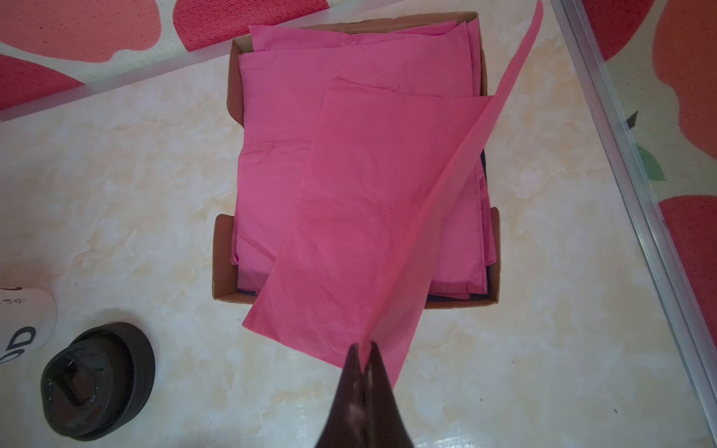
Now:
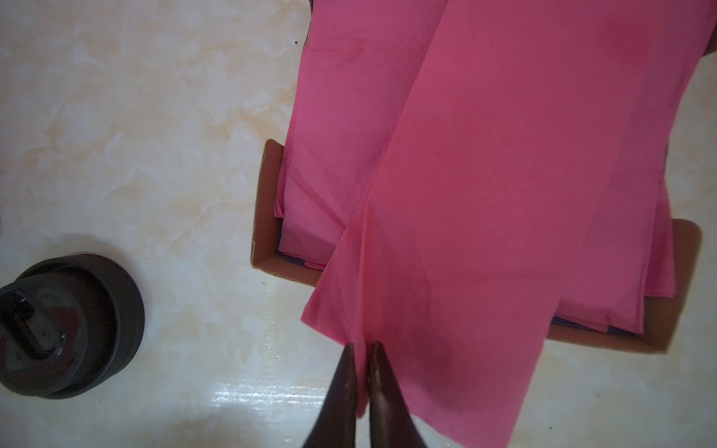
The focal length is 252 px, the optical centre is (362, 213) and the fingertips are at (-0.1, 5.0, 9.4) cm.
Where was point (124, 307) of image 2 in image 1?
[139, 358]
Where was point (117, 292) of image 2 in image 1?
[134, 347]
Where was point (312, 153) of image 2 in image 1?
[252, 217]
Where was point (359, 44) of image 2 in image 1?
[272, 144]
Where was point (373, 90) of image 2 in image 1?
[284, 169]
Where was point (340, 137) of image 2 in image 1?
[267, 202]
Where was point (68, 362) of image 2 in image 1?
[98, 407]
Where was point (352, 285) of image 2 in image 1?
[279, 298]
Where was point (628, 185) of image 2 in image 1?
[458, 192]
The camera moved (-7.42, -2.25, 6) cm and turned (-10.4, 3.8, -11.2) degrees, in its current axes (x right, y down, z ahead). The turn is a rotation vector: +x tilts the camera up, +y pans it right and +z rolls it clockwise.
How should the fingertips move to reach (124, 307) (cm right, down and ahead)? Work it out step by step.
Same point in image 1: (139, 358)
Lens distortion: small, but non-square pixels can throw off triangulation
Depth ≈ 17.3 cm
Right of the camera ≈ -16.4 cm
Down from the camera ≈ 6.1 cm
From the fingertips = (right, down, depth) - fingertips = (-16.4, 6.1, 17.3) - (-0.1, 5.0, 9.4) = (-16.3, 1.1, 7.9) cm
Between the fingers? no
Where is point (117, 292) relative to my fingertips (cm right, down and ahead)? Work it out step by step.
Same point in image 1: (134, 347)
Lens distortion: small, but non-square pixels can throw off triangulation
Depth ≈ 17.3 cm
Right of the camera ≈ -16.9 cm
Down from the camera ≈ 5.1 cm
From the fingertips = (right, down, depth) - fingertips = (-16.9, 5.1, 17.3) - (-0.1, 5.0, 9.4) = (-16.8, 0.1, 7.9) cm
Between the fingers? no
